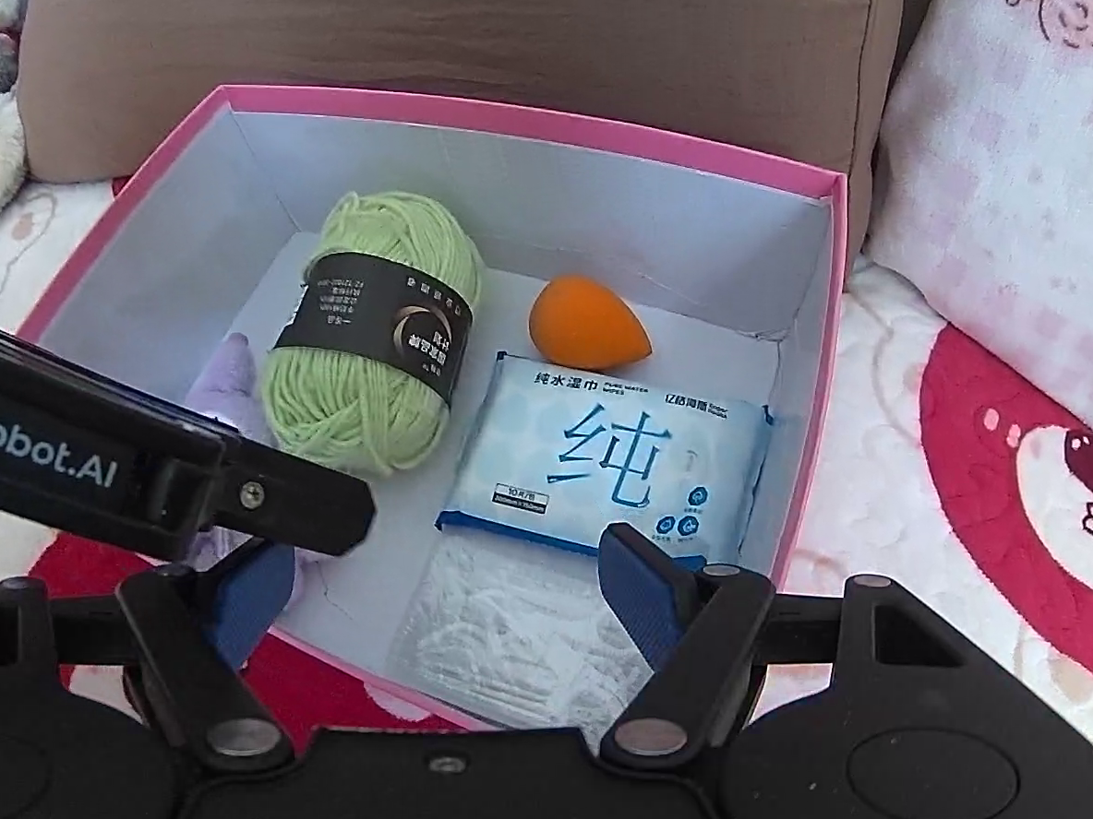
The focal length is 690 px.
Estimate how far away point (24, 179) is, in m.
0.52
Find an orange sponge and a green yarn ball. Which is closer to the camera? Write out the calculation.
Orange sponge: at (582, 326), depth ≈ 28.7 cm
Green yarn ball: at (337, 409), depth ≈ 25.8 cm
Comparison: 25.8 < 28.7
Answer: green yarn ball
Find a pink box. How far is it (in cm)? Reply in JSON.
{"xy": [726, 246], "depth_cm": 26.0}
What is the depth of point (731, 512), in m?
0.24
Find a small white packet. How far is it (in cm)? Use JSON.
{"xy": [568, 455], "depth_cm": 26.9}
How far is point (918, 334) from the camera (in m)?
0.28
